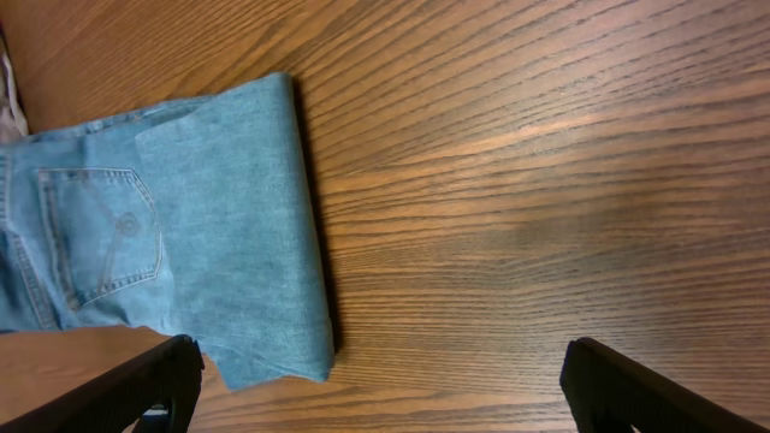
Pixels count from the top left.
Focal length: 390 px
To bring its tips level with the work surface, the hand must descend 15.9 cm.
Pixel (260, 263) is 2.8 cm above the work surface.
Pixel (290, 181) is 2.4 cm above the work surface.
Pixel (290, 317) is 2.9 cm above the work surface.
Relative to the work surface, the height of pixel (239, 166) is 2.9 cm.
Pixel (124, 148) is 2.3 cm above the work surface.
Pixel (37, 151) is 3.8 cm above the work surface.
